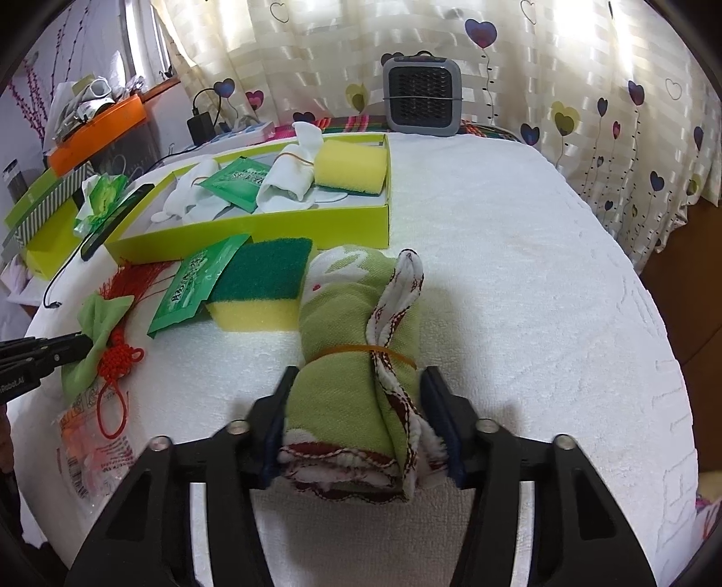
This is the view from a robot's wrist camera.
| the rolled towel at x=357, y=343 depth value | 10 cm |
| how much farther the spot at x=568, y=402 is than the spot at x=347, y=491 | 2 cm |
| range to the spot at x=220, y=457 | 6 cm |
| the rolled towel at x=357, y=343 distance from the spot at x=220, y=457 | 6 cm |
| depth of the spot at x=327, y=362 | 9 cm |
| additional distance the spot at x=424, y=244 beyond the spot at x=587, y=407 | 9 cm |
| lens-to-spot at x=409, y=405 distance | 8 cm |
